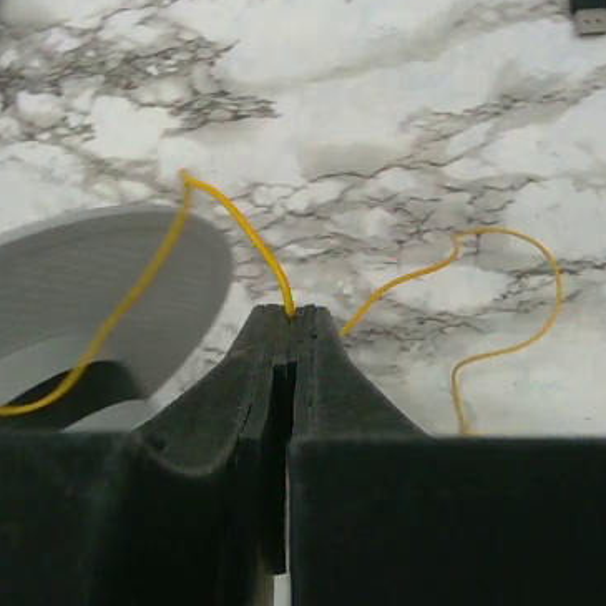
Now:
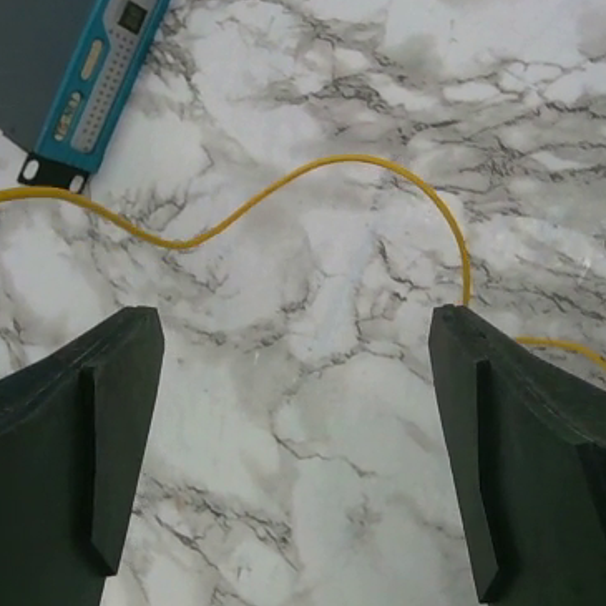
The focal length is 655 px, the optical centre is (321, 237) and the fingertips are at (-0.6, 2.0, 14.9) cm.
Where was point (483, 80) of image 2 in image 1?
[242, 199]
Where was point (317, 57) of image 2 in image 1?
[105, 188]
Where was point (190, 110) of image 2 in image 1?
out of view
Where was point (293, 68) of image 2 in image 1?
[83, 198]
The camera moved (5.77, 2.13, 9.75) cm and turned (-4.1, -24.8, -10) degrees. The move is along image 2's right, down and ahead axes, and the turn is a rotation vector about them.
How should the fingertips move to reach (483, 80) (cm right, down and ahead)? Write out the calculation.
Match in image 1: (242, 199)
Lens distortion: small
Without the rotation = (242, 199) rotated by (4.1, 24.8, 10) degrees = (545, 160)
Disparity in y = 160 - 80 = 80 px
Pixels from centre = 160 - 237 = -77 px
Depth = (focal length * move down - pixels from centre * move ahead) / disparity = (655 * 2.13 - (-77) * 9.75) / 80 = (1395.15 - (-750.75)) / 80 = 2145.9 / 80 = 26.8 cm
Right of the camera = (x - centre x) * depth / focal length = (483 - 321) * 26.8 / 655 = 6.6 cm
Down from the camera = (y - centre y) * depth / focal length = (80 - 237) * 26.8 / 655 = -6.4 cm
From the fingertips = (right, down, depth) - fingertips = (6.6, -6.4, 26.8) - (-0.6, 2.0, 14.9) = (7.2, -8.4, 11.9) cm
Is that point where the fingertips would close? no
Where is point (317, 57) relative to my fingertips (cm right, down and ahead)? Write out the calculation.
Match in image 1: (105, 188)
Lens distortion: small
Without the rotation = (105, 188) rotated by (4.1, 24.8, 10) degrees = (410, 132)
Disparity in x = 410 - 317 = 93 px
Pixels from centre = 410 - 321 = 89 px
Depth = (focal length * move right - pixels from centre * move ahead) / disparity = (655 * 5.77 - 89 * 9.75) / 93 = (3779.35 - 867.75) / 93 = 2911.6 / 93 = 31.3 cm
Right of the camera = (x - centre x) * depth / focal length = (317 - 321) * 31.3 / 655 = -0.2 cm
Down from the camera = (y - centre y) * depth / focal length = (57 - 237) * 31.3 / 655 = -8.6 cm
From the fingertips = (right, down, depth) - fingertips = (-0.2, -8.6, 31.3) - (-0.6, 2.0, 14.9) = (0.4, -10.6, 16.4) cm
Is that point where the fingertips would close? no
